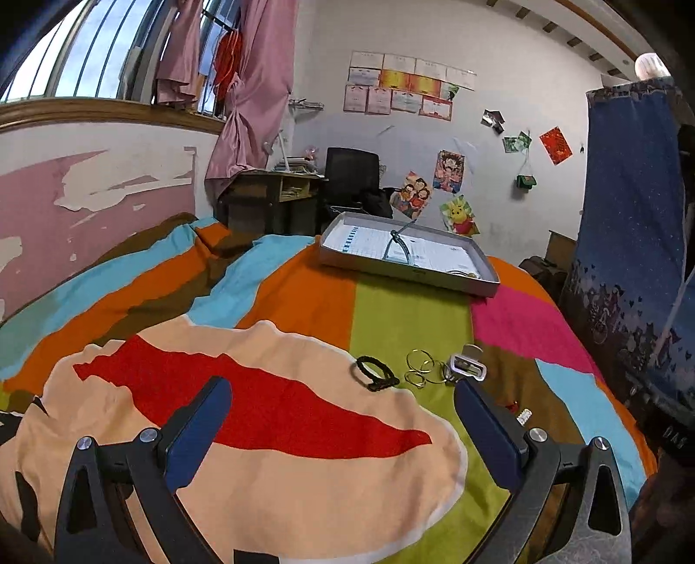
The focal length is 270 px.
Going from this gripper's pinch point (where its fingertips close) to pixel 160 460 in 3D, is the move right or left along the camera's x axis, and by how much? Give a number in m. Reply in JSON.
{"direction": "left", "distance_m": 0.053}

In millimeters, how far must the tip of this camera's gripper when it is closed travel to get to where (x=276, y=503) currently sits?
142

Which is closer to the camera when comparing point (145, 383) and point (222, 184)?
point (145, 383)

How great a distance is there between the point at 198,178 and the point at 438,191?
1.870 meters

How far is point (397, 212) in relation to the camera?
2.211 m

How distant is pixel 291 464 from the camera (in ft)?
0.665

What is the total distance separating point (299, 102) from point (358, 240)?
202.3cm

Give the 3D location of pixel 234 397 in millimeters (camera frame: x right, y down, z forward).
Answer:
(-116, 102, 255)

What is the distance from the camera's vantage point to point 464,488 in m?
0.191

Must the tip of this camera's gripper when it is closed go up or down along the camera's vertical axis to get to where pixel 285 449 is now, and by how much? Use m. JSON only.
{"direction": "down", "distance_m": 0.101}

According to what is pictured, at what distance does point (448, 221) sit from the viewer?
2160 mm

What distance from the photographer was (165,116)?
0.673 m

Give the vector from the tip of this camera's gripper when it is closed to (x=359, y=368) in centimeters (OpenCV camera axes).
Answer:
(1.9, 4.5, 18.8)

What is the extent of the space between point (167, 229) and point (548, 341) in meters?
1.242

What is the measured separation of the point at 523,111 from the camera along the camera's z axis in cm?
156.8

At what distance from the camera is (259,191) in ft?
3.851

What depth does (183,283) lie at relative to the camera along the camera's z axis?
2.090ft

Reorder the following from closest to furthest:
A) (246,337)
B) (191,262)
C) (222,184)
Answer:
1. (246,337)
2. (191,262)
3. (222,184)

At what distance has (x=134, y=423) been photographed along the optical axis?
18.4 centimetres

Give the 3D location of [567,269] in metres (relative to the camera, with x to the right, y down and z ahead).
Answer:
(1.340, -0.198, 1.172)

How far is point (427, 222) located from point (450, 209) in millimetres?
242

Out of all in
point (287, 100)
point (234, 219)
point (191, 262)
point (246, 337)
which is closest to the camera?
point (246, 337)

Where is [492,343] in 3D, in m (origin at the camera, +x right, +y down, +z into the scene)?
(0.257, 0.071, 0.408)

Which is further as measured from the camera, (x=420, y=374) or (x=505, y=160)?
(x=505, y=160)

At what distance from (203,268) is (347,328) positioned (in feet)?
1.851

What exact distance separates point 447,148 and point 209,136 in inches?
73.45

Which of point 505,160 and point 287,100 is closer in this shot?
point 287,100
